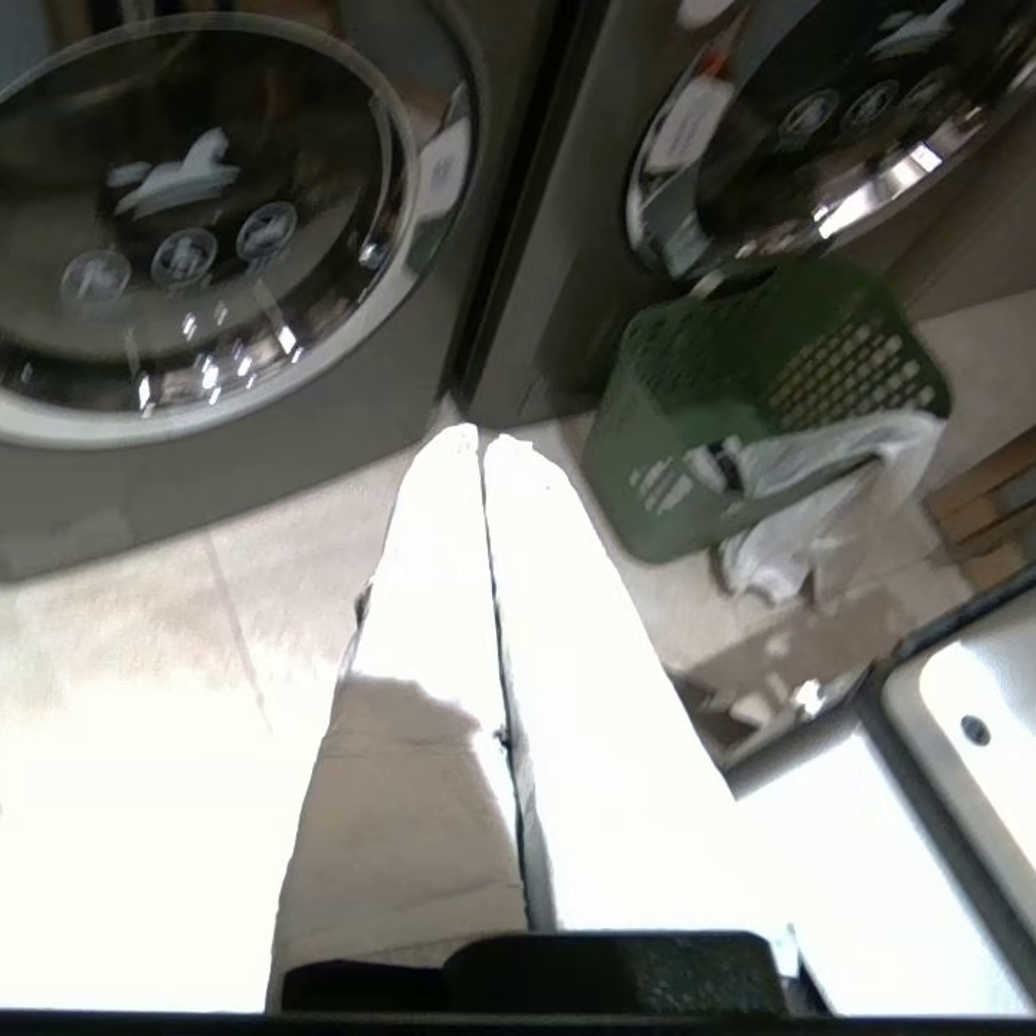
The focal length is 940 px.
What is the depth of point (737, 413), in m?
1.497
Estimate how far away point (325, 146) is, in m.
0.777
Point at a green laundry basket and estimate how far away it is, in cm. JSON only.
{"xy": [786, 357], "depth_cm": 140.5}
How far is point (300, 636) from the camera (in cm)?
129.9
